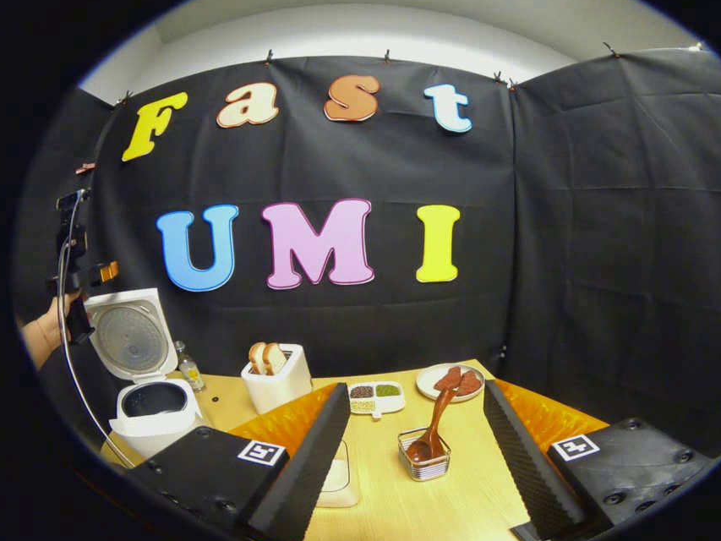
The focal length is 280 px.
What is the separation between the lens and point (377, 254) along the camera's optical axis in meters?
0.927

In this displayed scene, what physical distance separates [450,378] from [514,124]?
1.243 metres

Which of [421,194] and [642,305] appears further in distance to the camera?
[421,194]

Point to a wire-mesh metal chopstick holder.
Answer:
(424,464)

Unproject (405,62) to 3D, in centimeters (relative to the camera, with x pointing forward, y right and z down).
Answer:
(85.9, 13.4, -103.9)

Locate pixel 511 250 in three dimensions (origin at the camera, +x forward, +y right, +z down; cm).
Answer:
(99.5, 61.7, -9.3)

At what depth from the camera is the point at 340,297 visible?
92.8 centimetres

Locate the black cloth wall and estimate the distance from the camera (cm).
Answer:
(632, 207), 50.4 cm

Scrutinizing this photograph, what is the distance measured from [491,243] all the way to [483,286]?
198mm

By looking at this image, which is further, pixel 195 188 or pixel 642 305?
pixel 195 188

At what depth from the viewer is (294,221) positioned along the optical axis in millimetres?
880

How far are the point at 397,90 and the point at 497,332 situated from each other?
122.7 cm

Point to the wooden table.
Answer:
(412, 504)

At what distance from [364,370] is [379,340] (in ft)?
0.494

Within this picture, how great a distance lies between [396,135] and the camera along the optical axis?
2.919ft

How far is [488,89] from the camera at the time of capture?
916 mm

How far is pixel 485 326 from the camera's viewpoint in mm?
1012

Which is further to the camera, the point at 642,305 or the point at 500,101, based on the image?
the point at 500,101

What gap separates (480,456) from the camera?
0.400 m

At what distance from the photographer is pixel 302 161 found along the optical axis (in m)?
0.856
